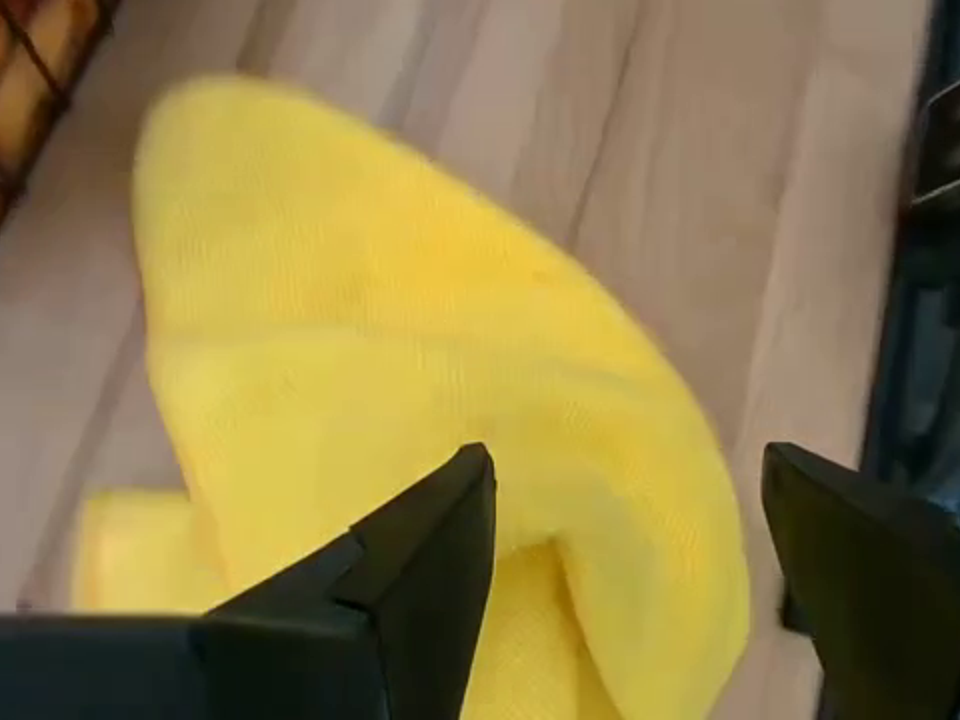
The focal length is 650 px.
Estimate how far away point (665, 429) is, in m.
0.20
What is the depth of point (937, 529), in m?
0.07
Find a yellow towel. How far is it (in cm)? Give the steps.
Position in the image: (381, 331)
Endpoints: (148, 339), (734, 504)
Apparent size = √((734 - 148)² + (504 - 339)²) = 609 px
Real size ≈ 17.7 cm
Distance from the camera = focal length · real size / apparent size = 650 · 17.7 / 609 = 18.9 cm
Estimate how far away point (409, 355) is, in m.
0.17
